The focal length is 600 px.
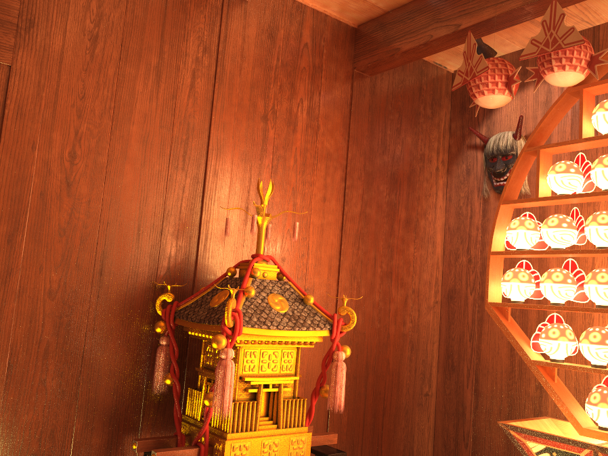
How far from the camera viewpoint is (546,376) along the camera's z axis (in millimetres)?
2316

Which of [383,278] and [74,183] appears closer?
[74,183]

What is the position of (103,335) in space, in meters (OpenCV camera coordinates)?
(-0.78, 0.42, 2.36)

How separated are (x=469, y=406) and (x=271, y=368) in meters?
1.53

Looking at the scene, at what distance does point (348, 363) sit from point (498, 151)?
141 centimetres

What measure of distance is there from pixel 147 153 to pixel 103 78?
333mm

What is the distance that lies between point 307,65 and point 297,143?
41 centimetres

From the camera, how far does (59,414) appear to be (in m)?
2.25

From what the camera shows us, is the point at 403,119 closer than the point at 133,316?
No

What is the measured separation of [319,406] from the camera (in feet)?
9.75

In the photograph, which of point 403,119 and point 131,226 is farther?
point 403,119

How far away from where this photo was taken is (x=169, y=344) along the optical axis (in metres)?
2.41

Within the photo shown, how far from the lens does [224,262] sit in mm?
2691

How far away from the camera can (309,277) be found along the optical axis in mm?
2972

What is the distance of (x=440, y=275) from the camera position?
11.7 feet

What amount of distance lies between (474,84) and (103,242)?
161 centimetres

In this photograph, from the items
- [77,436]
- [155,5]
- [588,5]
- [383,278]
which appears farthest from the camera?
[383,278]

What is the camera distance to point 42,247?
7.36 ft

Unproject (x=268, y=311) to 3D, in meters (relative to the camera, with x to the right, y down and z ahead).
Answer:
(-0.13, 0.31, 2.22)

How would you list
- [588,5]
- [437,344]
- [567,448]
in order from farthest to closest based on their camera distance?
[437,344] → [588,5] → [567,448]

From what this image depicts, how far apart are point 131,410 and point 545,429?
167cm

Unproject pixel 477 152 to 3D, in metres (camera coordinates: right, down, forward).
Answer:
(1.02, -0.45, 3.49)

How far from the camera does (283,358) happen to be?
7.60 feet
